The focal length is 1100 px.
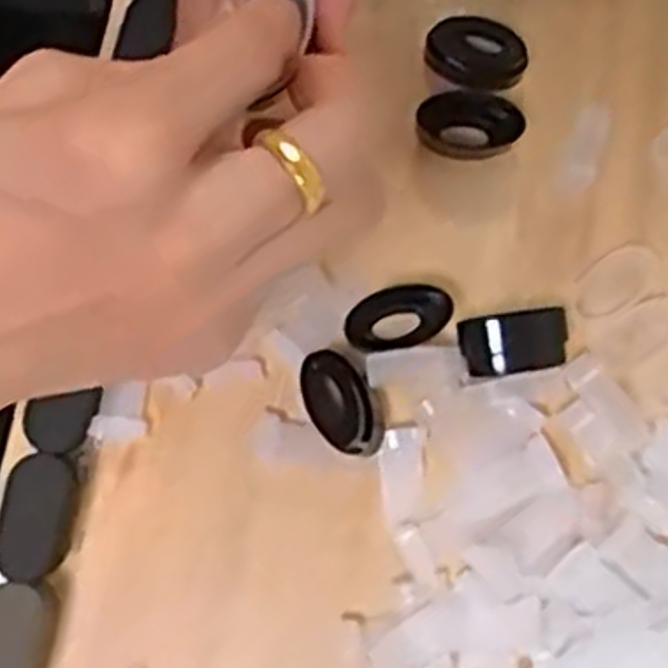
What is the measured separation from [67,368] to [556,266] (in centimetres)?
18.0

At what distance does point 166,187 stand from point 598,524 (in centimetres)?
19.4

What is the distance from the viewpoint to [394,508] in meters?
0.349

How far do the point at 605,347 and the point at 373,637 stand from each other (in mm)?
116

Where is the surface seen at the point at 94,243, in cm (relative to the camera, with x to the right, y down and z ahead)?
(-4.8, -1.8, 21.8)

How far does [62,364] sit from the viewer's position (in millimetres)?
239

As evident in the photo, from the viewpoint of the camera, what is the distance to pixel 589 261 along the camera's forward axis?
1.188ft

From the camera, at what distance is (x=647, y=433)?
0.347m

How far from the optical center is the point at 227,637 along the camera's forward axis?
0.346m

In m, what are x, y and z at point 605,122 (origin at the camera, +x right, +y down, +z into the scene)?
(0.090, -0.070, 0.359)

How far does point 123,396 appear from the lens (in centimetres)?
35.0

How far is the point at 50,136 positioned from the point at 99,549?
6.63 inches

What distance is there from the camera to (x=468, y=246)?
0.360 m

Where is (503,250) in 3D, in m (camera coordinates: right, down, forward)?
(0.056, -0.028, 0.361)

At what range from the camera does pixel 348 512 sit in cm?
34.9

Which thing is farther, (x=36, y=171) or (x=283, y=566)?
(x=283, y=566)

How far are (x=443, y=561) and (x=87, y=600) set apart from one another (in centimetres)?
11.1

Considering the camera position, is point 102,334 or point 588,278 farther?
point 588,278

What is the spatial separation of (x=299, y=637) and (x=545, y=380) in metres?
0.110

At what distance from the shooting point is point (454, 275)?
1.163 ft
